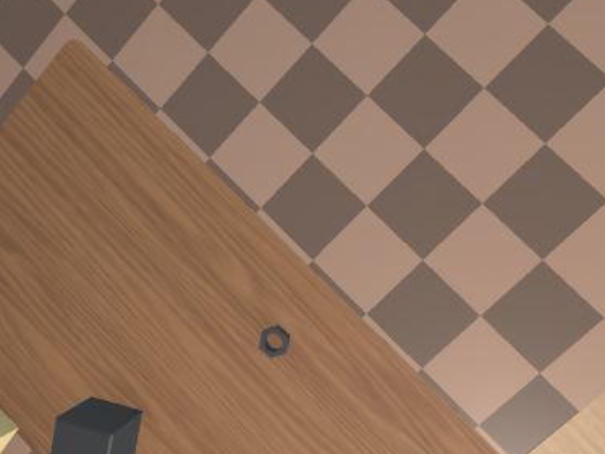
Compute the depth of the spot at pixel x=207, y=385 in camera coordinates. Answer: 30.4 centimeters
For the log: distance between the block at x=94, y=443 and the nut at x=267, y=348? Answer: 13.2 centimeters
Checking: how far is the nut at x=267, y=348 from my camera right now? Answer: 29.3 centimeters
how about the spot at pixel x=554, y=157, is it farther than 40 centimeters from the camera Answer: No
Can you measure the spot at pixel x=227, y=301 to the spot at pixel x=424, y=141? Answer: 17.6 centimeters
